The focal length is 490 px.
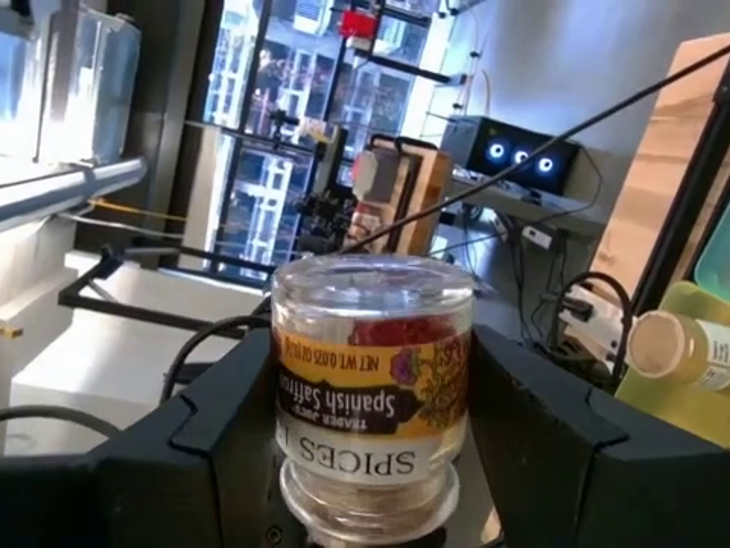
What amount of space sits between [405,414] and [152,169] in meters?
4.365

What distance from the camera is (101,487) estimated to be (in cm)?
3.4

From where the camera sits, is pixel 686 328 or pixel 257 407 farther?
pixel 686 328

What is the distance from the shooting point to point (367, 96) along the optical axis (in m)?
3.724

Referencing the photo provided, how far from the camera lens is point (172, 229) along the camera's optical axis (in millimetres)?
4057

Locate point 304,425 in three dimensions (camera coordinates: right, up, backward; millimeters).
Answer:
(-11, -28, -90)

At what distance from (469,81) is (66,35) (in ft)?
8.796

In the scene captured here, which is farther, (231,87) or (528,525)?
(231,87)

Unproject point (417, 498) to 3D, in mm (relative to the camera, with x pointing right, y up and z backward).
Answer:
(9, -41, -92)

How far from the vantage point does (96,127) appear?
3.576 meters

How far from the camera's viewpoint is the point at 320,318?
8.5cm

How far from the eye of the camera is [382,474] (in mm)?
87

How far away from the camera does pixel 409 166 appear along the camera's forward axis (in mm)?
1150

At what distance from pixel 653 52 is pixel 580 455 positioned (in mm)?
2146

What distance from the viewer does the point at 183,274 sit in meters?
3.636

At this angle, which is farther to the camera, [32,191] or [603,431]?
[32,191]

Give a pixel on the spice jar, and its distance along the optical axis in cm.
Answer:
(370, 381), 8.5 cm

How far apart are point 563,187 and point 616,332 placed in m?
1.707
